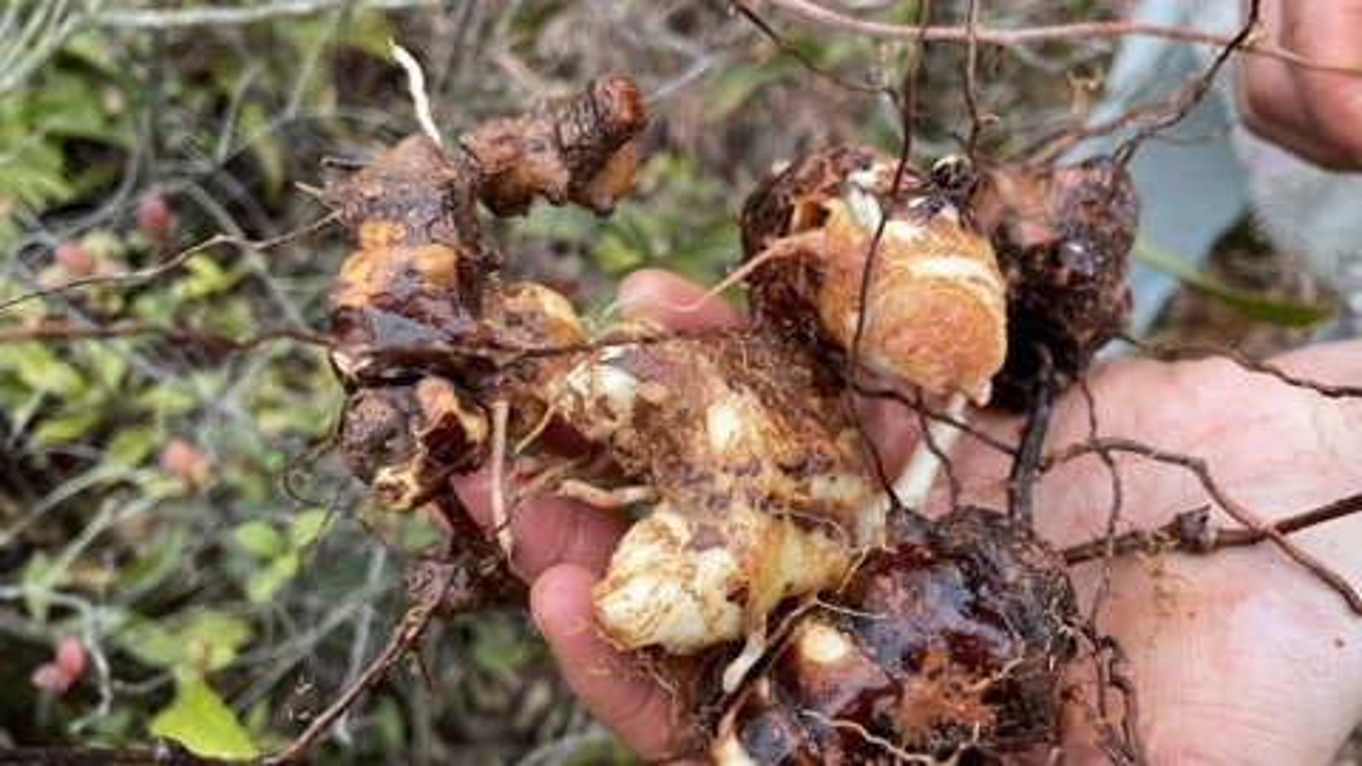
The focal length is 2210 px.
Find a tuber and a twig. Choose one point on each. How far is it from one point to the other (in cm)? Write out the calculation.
Tuber: pixel (878, 268), depth ~ 34.8 cm
Twig: pixel (1031, 438), depth ~ 36.7 cm
Gap in the image plane ~ 3.9 cm
Depth gap = 36.7 - 34.8 = 1.9 cm
Total distance = sqrt(gap in the image plane**2 + depth gap**2) = sqrt(3.9**2 + 1.9**2) = 4.3 cm
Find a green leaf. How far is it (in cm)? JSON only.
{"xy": [1232, 293], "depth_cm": 43.7}
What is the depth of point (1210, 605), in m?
0.347
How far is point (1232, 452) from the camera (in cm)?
38.0
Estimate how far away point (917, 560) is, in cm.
33.6
